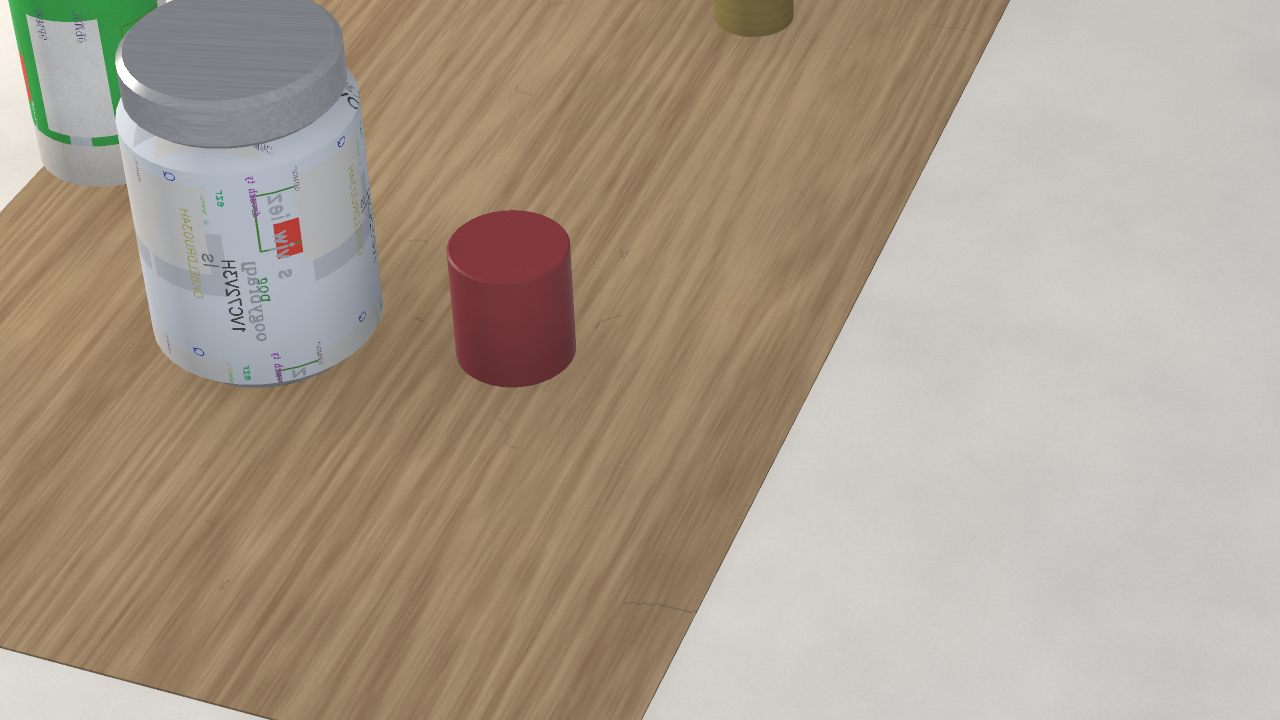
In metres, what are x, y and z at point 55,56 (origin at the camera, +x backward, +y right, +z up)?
(-0.818, -0.174, 0.091)

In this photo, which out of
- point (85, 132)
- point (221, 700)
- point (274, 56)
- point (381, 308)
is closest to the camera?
point (221, 700)

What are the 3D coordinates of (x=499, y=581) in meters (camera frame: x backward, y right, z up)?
(-0.703, -0.036, -0.057)

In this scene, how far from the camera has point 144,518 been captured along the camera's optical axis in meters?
0.73

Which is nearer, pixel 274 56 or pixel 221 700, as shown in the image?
pixel 221 700

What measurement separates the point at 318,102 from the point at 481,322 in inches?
3.05

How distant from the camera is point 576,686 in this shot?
67.3 cm

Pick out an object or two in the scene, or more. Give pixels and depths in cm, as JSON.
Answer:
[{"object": "cylinder", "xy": [512, 298], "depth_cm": 74.4}]

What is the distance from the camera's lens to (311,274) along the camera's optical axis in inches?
29.23

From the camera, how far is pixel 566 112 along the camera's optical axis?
0.87 m

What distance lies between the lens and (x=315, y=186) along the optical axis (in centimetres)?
72.8

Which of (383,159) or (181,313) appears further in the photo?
(383,159)

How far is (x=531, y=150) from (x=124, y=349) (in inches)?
5.82

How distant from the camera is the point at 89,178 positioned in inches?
33.27

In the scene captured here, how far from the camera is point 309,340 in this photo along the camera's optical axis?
0.76 m

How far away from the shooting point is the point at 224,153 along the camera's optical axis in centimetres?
71.5

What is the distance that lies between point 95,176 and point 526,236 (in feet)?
0.54

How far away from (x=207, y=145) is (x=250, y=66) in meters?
0.02
